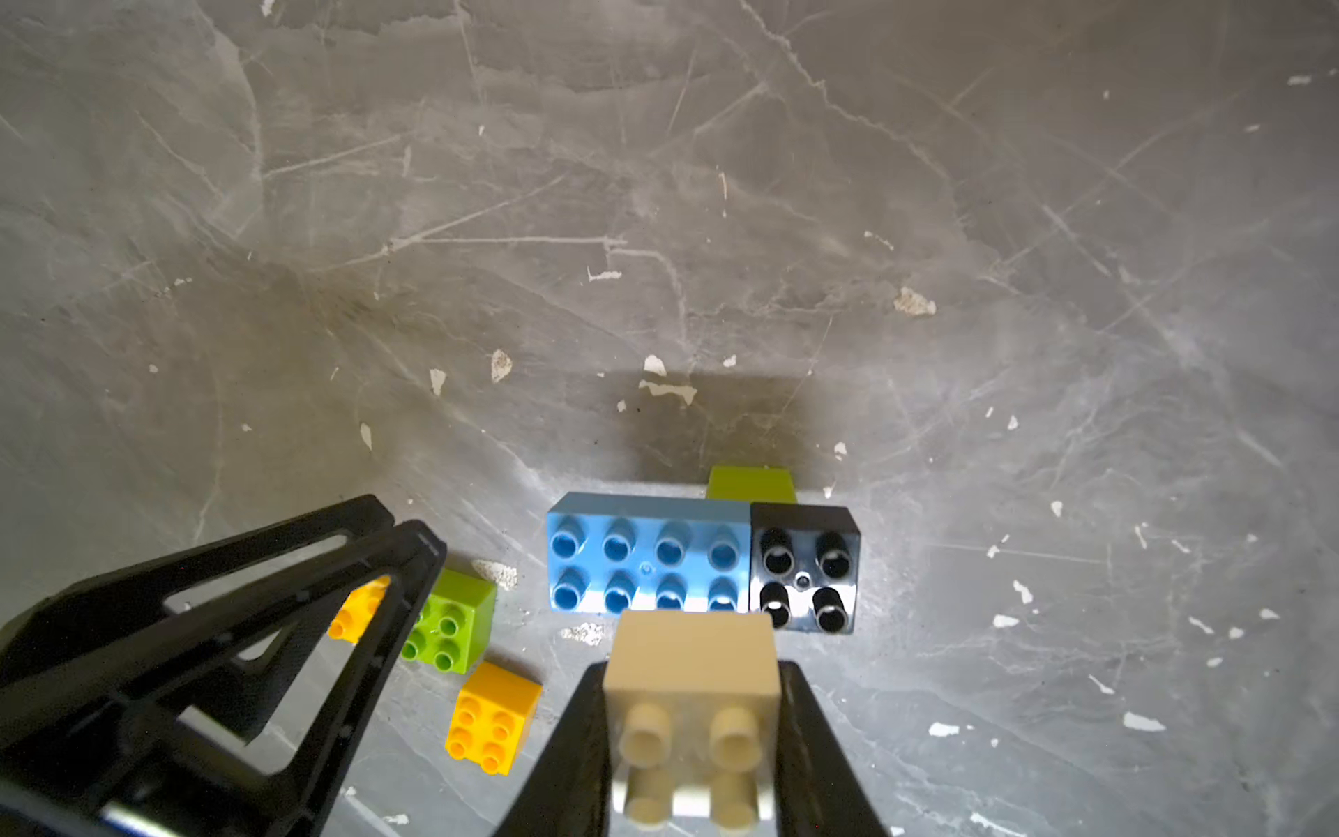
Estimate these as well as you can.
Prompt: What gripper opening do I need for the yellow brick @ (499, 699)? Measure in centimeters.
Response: about 3.4 cm

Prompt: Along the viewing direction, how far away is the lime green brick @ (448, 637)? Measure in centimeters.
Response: about 20.6 cm

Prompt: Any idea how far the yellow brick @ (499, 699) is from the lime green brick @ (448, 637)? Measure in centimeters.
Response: about 3.5 cm

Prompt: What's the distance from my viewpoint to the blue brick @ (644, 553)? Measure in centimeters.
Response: about 14.2 cm

